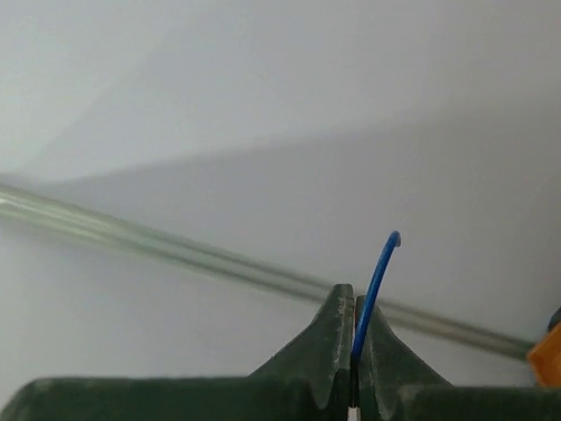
the spot at pixel (501, 270) depth estimate	26.8 inches
the spot at pixel (456, 232) depth from viewpoint	25.7 inches
deeper of the spot at pixel (502, 266) and the spot at pixel (293, 86)	the spot at pixel (502, 266)
farther one between the spot at pixel (119, 248) and the spot at pixel (145, 346)	the spot at pixel (119, 248)
Distance (the spot at pixel (119, 248), the spot at pixel (502, 266))	21.9 inches
the spot at pixel (150, 170) camera distance	26.5 inches
estimated 3D distance, the spot at pixel (293, 86) to the spot at pixel (145, 346)	14.1 inches
